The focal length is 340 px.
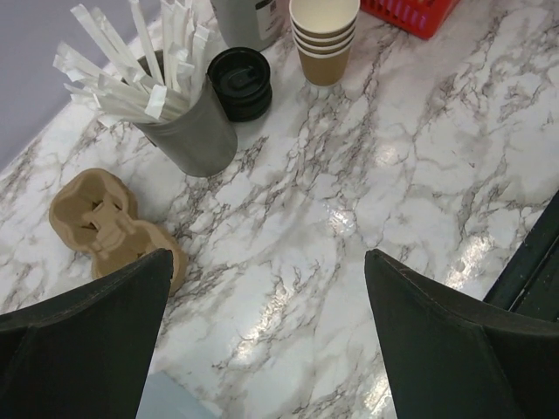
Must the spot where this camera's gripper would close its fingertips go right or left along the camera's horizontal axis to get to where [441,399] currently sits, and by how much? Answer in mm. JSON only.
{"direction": "right", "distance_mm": 44}

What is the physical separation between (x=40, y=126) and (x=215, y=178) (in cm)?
33.8

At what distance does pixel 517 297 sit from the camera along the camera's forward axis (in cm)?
43.6

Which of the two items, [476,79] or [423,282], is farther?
[476,79]

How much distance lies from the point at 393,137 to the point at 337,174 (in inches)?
4.00

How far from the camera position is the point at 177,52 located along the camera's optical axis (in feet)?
1.10

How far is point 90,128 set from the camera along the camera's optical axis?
57.8 cm

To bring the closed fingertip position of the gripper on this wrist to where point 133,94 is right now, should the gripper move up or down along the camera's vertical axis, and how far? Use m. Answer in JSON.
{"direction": "up", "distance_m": 0.140}

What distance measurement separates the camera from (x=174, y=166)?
21.26 inches

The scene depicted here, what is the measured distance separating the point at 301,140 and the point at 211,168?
14.3 centimetres

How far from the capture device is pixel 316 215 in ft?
1.62

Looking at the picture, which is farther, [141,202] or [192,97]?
[141,202]

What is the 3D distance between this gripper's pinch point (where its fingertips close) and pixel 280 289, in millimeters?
333

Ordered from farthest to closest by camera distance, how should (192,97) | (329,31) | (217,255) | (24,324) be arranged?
1. (217,255)
2. (329,31)
3. (192,97)
4. (24,324)

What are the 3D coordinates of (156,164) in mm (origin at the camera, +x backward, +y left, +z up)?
(-545, 200, 78)

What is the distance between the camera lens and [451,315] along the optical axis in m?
0.08

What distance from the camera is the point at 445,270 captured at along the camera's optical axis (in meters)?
0.45

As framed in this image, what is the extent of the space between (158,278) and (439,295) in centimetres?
10.0

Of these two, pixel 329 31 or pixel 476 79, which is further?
pixel 476 79

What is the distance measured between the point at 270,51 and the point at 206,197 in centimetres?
27.3

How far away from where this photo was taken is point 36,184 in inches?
22.09

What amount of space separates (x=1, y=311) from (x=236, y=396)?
37.9cm

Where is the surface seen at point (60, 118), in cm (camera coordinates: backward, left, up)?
(-59.1, 38.6, 16.7)

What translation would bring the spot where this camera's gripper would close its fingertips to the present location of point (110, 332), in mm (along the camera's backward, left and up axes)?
(53, 42, -15)

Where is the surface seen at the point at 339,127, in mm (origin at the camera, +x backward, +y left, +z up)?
(-525, -88, 132)

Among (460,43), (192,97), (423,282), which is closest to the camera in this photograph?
(423,282)

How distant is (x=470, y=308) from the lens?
8.3cm
